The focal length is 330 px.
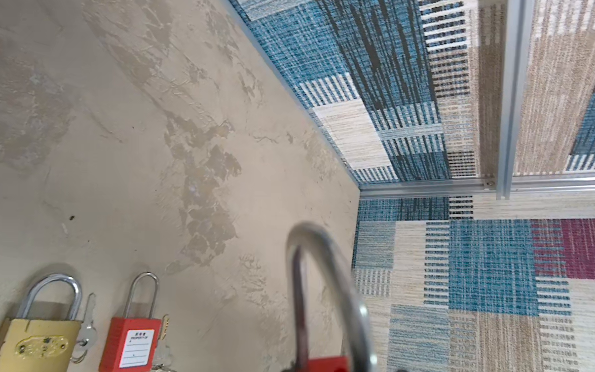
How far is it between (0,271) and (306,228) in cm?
29.0

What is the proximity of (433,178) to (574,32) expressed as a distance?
1.569 ft

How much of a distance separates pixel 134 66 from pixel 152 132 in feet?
0.20

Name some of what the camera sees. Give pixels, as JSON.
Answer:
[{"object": "smooth steel shackle", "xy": [356, 312]}]

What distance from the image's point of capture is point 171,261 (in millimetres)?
394

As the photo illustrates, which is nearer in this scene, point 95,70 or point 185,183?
point 95,70

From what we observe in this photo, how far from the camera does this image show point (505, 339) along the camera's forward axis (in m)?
0.66

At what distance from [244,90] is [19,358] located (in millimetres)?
375

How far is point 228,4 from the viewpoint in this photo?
50.3 centimetres

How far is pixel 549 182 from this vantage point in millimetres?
718

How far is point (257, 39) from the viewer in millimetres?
566

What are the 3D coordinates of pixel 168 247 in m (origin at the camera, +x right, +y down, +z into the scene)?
(-0.139, 0.065, 0.392)

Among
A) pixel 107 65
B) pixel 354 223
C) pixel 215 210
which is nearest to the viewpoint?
pixel 107 65

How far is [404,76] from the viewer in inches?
23.05

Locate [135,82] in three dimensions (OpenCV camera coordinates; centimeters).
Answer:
(-16.0, -9.8, 37.2)

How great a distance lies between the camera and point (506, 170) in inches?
25.62

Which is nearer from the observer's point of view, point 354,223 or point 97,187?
point 97,187

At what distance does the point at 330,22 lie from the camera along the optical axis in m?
0.53
